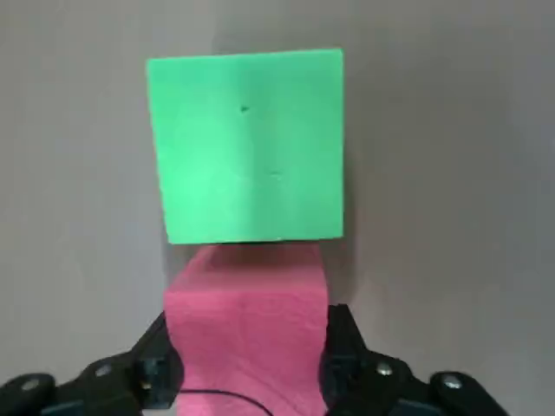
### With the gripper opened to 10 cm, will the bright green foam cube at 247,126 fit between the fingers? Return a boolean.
True

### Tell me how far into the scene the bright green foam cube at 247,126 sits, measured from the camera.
About 10.7 cm

